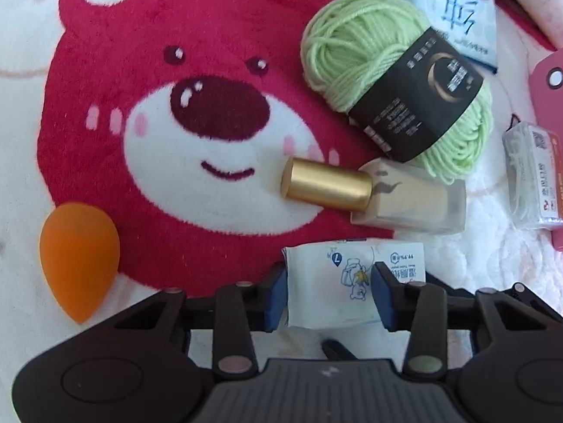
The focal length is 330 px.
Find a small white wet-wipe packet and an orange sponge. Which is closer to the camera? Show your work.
Small white wet-wipe packet: pixel (356, 261), depth ≈ 15.4 cm
Orange sponge: pixel (80, 257), depth ≈ 10.3 cm
Comparison: 10.3 < 15.4
Answer: orange sponge
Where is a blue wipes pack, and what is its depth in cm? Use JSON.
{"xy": [451, 9], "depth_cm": 22.9}
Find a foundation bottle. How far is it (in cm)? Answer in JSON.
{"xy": [408, 201], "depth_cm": 17.5}
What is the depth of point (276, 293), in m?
0.12
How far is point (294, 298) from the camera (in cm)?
14.4
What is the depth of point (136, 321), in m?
0.07
